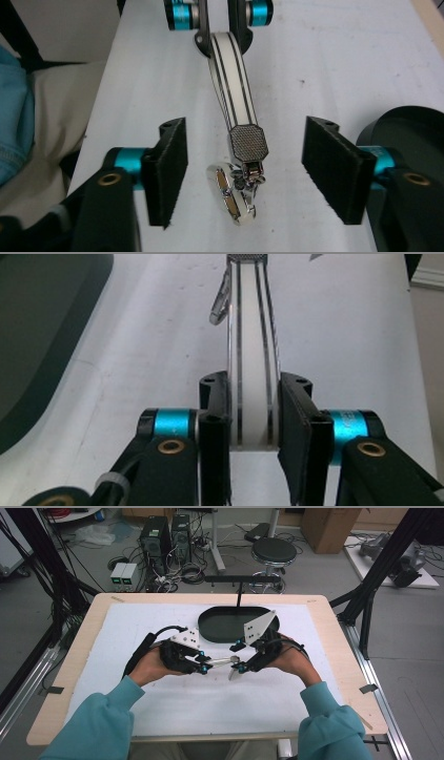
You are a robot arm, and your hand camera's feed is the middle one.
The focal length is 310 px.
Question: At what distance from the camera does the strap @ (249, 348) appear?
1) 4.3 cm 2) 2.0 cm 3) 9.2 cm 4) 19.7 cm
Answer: 3

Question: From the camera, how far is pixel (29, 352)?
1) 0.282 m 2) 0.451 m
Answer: 1

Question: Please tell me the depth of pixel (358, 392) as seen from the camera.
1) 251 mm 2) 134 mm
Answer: 1

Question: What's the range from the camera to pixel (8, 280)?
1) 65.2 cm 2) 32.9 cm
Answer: 2

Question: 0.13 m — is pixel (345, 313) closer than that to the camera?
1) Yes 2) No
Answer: 2

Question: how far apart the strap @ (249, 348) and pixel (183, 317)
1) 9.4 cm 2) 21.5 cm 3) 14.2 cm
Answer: 2

